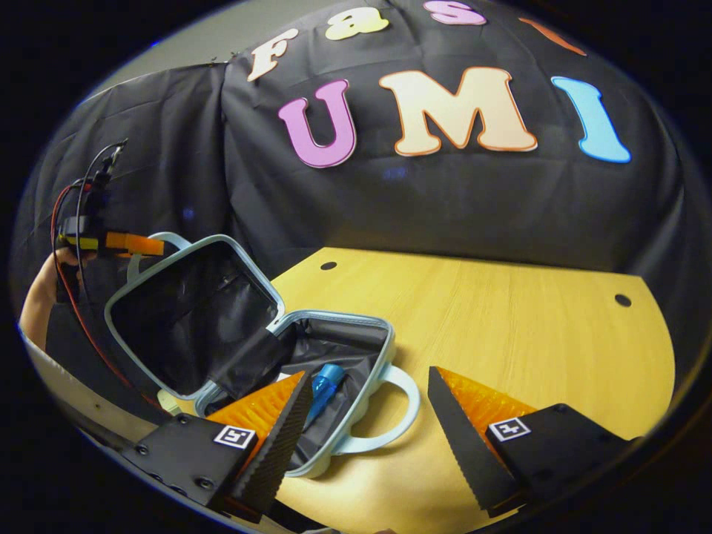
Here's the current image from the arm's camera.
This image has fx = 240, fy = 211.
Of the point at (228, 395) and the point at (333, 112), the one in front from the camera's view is the point at (228, 395).
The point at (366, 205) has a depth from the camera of 71 cm.
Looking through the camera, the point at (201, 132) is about 70 cm away.
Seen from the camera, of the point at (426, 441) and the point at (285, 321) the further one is the point at (285, 321).
